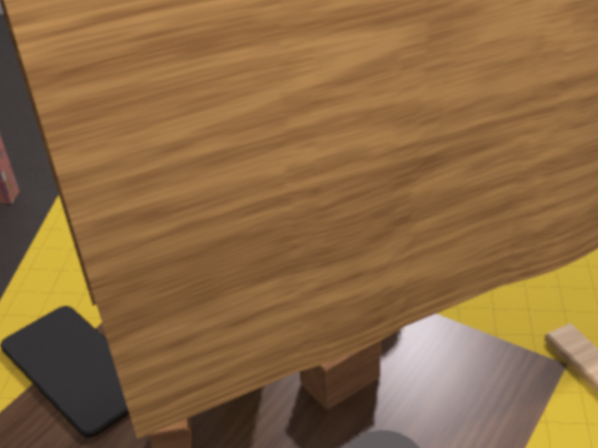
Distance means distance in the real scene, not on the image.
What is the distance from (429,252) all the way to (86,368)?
40.6 cm

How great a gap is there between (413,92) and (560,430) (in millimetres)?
403

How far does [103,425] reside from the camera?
0.677 metres

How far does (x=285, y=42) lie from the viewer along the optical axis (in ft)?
1.085

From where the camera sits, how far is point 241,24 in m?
0.319

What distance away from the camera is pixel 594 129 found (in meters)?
0.446

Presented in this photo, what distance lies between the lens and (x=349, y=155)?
376mm

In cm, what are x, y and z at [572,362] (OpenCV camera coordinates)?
(24.7, 12.5, 70.5)

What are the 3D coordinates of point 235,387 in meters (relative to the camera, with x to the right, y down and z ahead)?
(-0.034, 0.089, 0.428)

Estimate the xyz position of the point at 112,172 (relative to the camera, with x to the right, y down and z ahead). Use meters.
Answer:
(-0.075, -0.020, 0.327)

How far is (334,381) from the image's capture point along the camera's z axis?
26.35 inches

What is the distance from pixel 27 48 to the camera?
287 mm

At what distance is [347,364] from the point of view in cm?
66.8

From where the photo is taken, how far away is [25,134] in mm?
2764
